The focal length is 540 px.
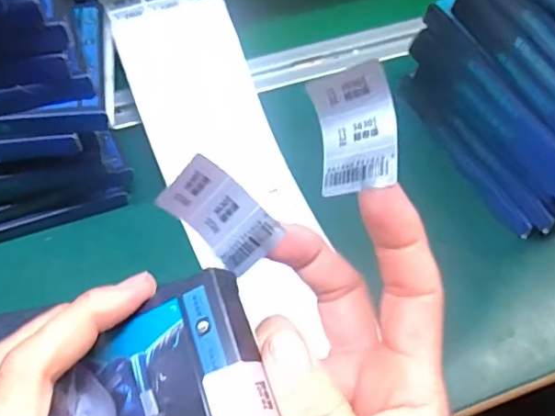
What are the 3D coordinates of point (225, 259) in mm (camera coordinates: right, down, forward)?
(-20, 20, 204)

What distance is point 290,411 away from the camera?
17.1 cm

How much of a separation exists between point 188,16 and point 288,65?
0.346ft

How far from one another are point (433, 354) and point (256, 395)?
0.06 m

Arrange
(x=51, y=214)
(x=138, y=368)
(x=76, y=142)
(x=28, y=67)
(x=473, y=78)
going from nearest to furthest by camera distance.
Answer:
(x=138, y=368)
(x=28, y=67)
(x=76, y=142)
(x=51, y=214)
(x=473, y=78)

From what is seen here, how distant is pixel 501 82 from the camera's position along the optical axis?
395mm

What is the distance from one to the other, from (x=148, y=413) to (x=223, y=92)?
307mm

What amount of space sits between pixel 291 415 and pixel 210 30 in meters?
0.35

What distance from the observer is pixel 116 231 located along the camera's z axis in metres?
0.40

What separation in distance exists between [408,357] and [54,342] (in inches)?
4.64

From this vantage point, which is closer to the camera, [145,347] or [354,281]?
[145,347]

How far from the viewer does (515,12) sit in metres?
0.37

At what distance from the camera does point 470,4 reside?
0.40m

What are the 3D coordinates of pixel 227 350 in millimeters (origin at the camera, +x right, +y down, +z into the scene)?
(-17, 46, 172)

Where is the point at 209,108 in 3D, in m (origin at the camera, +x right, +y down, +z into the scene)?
(-0.056, -0.079, 0.434)

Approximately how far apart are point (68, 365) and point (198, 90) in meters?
0.30

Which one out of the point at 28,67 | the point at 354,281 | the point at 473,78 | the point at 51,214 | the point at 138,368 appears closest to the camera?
the point at 138,368

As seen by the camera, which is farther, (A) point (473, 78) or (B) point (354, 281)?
(A) point (473, 78)

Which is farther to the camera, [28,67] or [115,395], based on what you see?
[28,67]

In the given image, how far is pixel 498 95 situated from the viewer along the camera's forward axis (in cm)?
40.1

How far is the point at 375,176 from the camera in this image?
7.49 inches

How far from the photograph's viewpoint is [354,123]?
7.83 inches

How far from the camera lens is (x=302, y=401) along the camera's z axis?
17.1 centimetres
